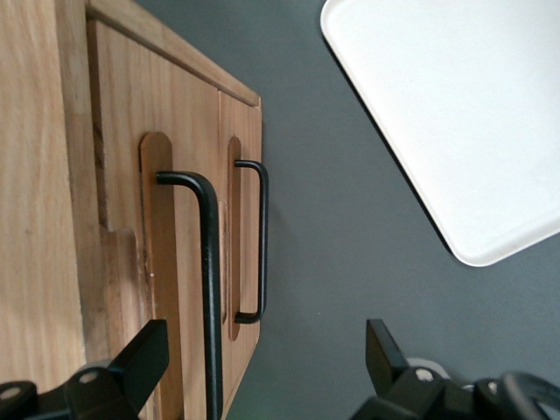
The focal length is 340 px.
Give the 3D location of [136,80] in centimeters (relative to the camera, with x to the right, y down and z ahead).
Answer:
(-7.4, -6.5, 16.9)

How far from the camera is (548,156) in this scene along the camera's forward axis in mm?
399

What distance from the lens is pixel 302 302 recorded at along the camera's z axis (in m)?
0.486

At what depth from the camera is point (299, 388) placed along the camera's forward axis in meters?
0.512

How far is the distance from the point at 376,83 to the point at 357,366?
39.1cm

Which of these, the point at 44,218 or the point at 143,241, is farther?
the point at 143,241

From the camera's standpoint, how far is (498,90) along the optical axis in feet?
1.296

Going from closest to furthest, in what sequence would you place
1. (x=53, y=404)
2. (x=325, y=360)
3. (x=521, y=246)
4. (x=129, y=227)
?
(x=53, y=404), (x=129, y=227), (x=521, y=246), (x=325, y=360)

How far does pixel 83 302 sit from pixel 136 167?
0.068 m

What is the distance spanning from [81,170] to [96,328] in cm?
7.0

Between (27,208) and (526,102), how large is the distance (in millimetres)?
483

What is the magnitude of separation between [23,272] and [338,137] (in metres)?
0.366

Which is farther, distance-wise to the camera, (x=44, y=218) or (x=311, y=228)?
(x=311, y=228)

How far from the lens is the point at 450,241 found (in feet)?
1.421

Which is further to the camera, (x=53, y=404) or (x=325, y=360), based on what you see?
(x=325, y=360)

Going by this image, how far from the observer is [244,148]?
363 millimetres

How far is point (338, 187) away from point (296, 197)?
5.8 centimetres

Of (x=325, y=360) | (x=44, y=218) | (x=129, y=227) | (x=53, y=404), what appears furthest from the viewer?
(x=325, y=360)

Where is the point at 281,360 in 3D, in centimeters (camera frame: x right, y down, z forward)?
(-0.4, 22.8, 50.8)

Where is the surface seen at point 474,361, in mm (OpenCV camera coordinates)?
(262, 208, 459)

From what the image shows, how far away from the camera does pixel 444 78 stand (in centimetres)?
40.2

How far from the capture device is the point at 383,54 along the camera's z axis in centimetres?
40.8

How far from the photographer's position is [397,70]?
40.9cm
